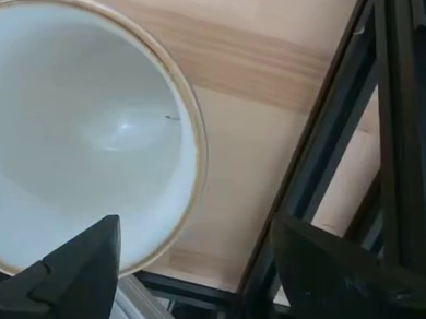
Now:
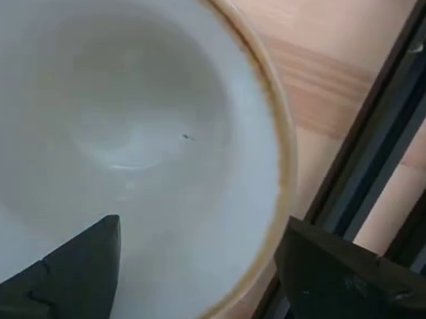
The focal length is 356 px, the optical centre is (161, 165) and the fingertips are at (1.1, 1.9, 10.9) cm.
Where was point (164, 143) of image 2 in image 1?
[150, 125]
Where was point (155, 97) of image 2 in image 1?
[138, 89]
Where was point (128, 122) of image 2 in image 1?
[118, 112]
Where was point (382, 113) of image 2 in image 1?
[334, 95]
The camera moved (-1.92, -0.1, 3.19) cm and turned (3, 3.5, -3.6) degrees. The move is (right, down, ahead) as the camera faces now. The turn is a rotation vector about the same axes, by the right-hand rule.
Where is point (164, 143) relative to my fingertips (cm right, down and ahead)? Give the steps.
Match in image 1: (150, 125)
Lens distortion: small
Corrected for the turn = (150, 125) rotated by (-3, -3.5, 3.6) degrees = (130, 142)
Disparity in x = 130 - 164 = -34 px
Pixels from centre = 130 - 161 = -31 px
Depth = (focal length * move right - pixels from centre * move ahead) / disparity = (356 * (-1.92) - (-31) * 3.19) / (-34) = (-683.52 - (-98.89)) / (-34) = -584.63 / (-34) = 17.2 cm
Right of the camera = (x - centre x) * depth / focal length = (164 - 161) * 17.2 / 356 = 0.1 cm
Down from the camera = (y - centre y) * depth / focal length = (143 - 165) * 17.2 / 356 = -1.1 cm
Offset = (right, down, depth) - fingertips = (0.1, -1.1, 17.2) - (1.1, 1.9, 10.9) = (-1.0, -3.0, 6.3) cm
If I closed now, would that point be between the fingertips? no
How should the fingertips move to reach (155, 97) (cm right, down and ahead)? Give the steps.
Match in image 1: (138, 89)
Lens distortion: small
Corrected for the turn = (138, 89) rotated by (-3, -3.5, 3.6) degrees = (121, 106)
Disparity in x = 121 - 155 = -34 px
Pixels from centre = 121 - 161 = -40 px
Depth = (focal length * move right - pixels from centre * move ahead) / disparity = (356 * (-1.92) - (-40) * 3.19) / (-34) = (-683.52 - (-127.6)) / (-34) = -555.92 / (-34) = 16.4 cm
Right of the camera = (x - centre x) * depth / focal length = (155 - 161) * 16.4 / 356 = -0.3 cm
Down from the camera = (y - centre y) * depth / focal length = (97 - 165) * 16.4 / 356 = -3.1 cm
Offset = (right, down, depth) - fingertips = (-0.3, -3.1, 16.4) - (1.1, 1.9, 10.9) = (-1.4, -5.0, 5.5) cm
If I closed now, would that point be between the fingertips? no
